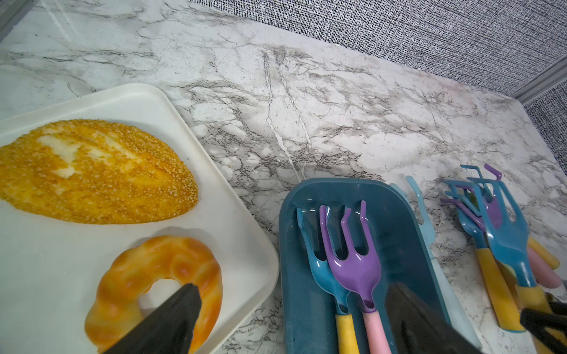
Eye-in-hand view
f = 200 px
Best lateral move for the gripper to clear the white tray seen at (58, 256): right.
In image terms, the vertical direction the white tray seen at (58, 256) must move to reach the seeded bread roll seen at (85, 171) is up.
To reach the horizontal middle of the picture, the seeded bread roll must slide right.
